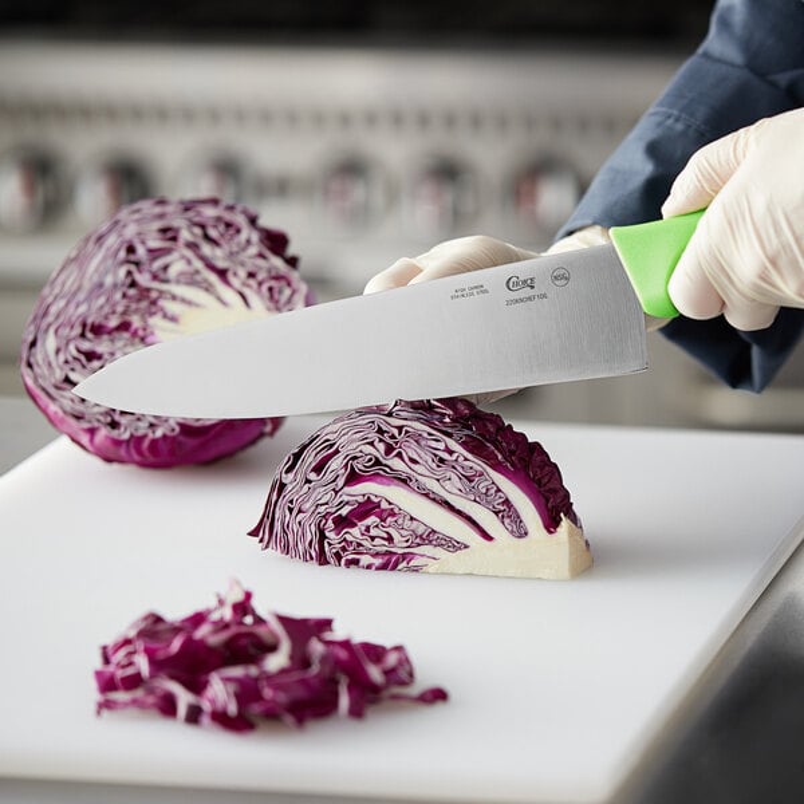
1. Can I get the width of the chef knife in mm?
49
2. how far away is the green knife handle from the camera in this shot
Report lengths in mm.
1079
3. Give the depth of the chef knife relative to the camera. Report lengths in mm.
1086
